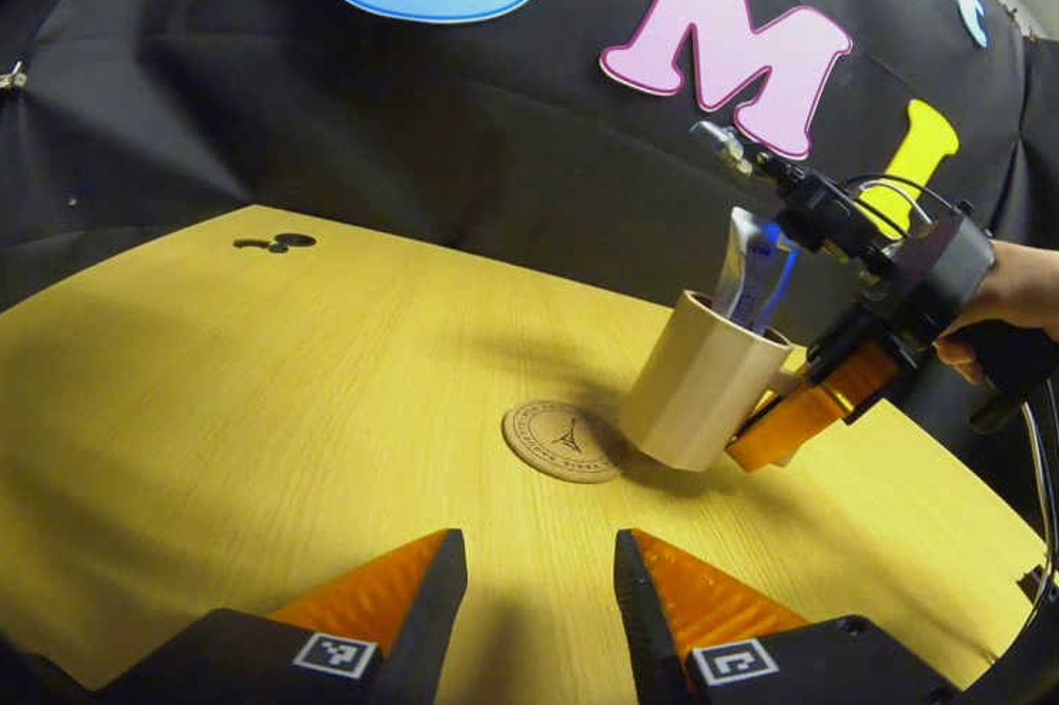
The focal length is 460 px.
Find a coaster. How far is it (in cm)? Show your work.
Location: (563, 443)
Endpoints: (504, 415), (618, 465)
Size in the image = √((618 - 504)² + (465 - 415)²) = 124 px
Actual size ≈ 8.8 cm
Distance = focal length · actual size / size in the image = 460 · 8.8 / 124 = 32.6 cm
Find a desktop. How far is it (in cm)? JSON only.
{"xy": [211, 410], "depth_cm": 20.2}
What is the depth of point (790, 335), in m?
0.79
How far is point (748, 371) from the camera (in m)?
0.24
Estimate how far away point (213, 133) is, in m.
0.43
